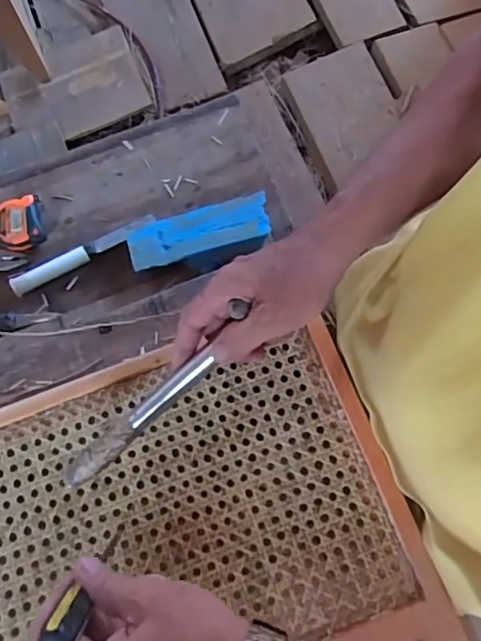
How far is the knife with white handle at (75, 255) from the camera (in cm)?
68.7
